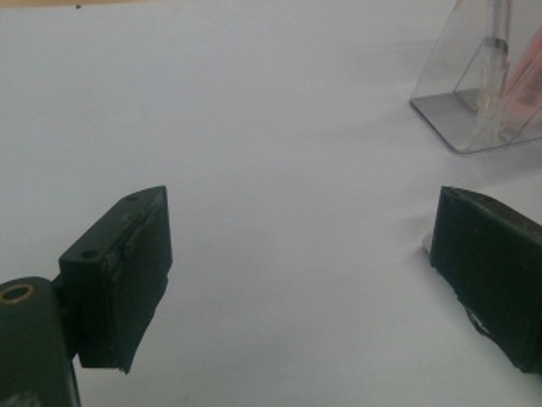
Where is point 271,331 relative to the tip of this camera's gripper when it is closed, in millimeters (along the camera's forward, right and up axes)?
(41, -8, -51)

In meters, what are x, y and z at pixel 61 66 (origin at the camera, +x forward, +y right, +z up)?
(0.245, -0.142, 0.093)

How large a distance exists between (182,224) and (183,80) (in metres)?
0.120

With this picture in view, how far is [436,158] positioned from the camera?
231mm

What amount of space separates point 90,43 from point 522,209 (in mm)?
307

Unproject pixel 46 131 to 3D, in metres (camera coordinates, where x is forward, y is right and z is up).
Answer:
(0.207, -0.129, 0.041)

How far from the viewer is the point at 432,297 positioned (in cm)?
17.0

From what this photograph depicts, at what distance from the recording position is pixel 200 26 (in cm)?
29.9

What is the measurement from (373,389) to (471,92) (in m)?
0.181

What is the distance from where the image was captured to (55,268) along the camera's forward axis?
6.22 inches

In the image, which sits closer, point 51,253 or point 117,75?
point 51,253

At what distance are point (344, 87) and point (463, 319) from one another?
174 mm

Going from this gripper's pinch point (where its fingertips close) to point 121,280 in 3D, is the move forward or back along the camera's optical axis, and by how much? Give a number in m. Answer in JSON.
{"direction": "back", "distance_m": 0.043}

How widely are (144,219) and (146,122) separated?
0.514 ft

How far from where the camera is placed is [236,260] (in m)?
0.171

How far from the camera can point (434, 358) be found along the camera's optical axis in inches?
6.04

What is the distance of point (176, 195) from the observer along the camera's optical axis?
190 mm

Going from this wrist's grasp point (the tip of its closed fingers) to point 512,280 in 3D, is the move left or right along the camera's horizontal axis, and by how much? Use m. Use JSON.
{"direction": "right", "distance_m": 0.041}

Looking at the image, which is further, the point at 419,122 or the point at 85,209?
the point at 419,122

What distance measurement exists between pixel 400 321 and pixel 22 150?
0.693 feet

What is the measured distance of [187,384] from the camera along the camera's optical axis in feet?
0.448

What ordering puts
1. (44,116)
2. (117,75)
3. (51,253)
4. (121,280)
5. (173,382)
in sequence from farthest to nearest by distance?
(117,75) → (44,116) → (51,253) → (173,382) → (121,280)

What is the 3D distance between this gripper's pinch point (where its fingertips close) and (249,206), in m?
0.082

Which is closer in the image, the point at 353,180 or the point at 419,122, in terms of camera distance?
the point at 353,180

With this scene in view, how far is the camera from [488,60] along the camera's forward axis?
0.692 feet

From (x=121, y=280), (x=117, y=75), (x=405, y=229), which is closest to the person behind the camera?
(x=121, y=280)

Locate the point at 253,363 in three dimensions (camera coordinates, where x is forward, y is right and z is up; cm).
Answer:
(14.4, -0.7, -6.3)
